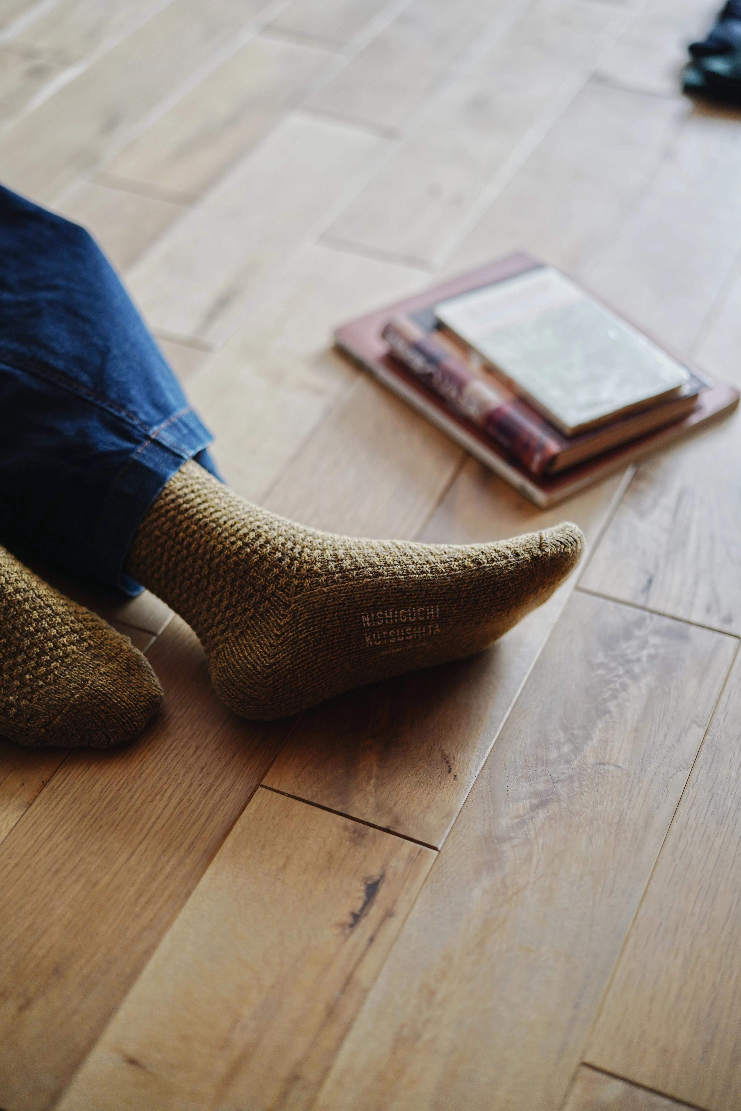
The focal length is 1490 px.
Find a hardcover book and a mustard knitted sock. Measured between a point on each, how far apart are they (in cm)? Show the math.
Hardcover book: pixel (514, 410), depth ≈ 103.3 cm
Mustard knitted sock: pixel (327, 594), depth ≈ 85.8 cm
Offset across the image ≈ 17.6 cm
Depth offset = 103.3 − 85.8 = 17.5 cm
Straight-line distance = √(offset across the image² + depth offset²) = √(17.6² + 17.5²) = 24.8 cm
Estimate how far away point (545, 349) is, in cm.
106.3
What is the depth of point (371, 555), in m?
0.870
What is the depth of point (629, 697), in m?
0.908
